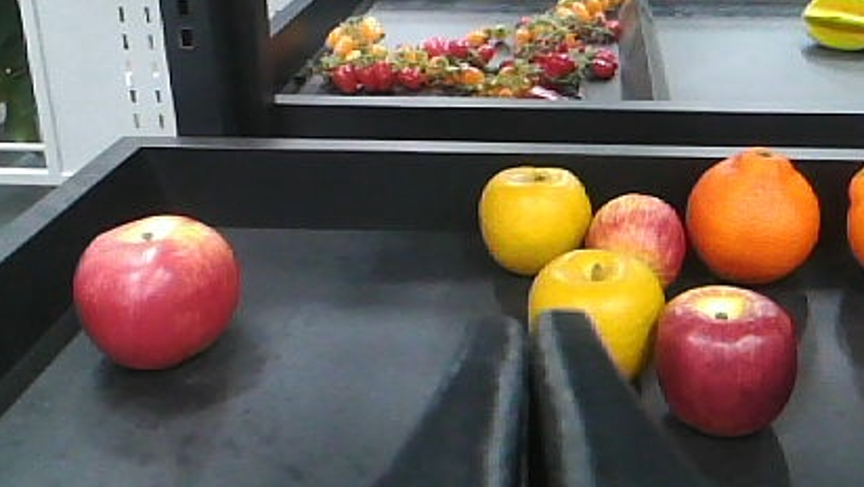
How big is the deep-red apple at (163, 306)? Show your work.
True size ≈ 9.0 cm
Opposite edges: (135, 220), (181, 360)
Apparent size = sqrt((181 - 135)^2 + (360 - 220)^2) = 147 px
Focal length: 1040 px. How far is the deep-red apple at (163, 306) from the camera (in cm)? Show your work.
Distance = focal length * true size / apparent size = 1040 * 9.0 / 147 = 63.7 cm
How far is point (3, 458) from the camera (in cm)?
57.5
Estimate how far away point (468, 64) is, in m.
1.209
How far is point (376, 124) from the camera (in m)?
0.921
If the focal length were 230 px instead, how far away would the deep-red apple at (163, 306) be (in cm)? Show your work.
Distance = focal length * true size / apparent size = 230 * 9.0 / 147 = 14.1 cm
